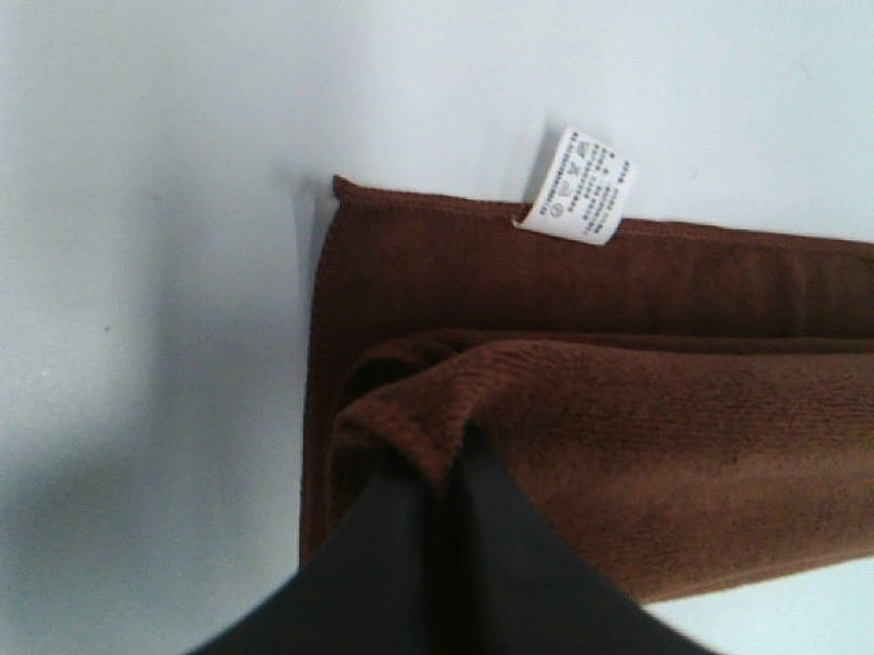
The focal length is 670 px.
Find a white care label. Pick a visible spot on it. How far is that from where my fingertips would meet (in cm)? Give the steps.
Where the fingertips would meet: at (433, 474), depth ≈ 12.1 cm
White care label: at (579, 187), depth ≈ 18.0 cm
Ahead = object depth − fingertip depth = 18.0 − 12.1 = 5.9 cm
Right of the fingertips ≈ 3.9 cm
Down from the fingertips ≈ -6.1 cm
Total distance = √(ahead² + right² + down²) = √(5.9² + 3.9² + (-6.1)²) = 9.3 cm
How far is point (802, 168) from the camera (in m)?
0.235
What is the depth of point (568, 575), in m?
0.074
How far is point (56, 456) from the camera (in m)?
0.146
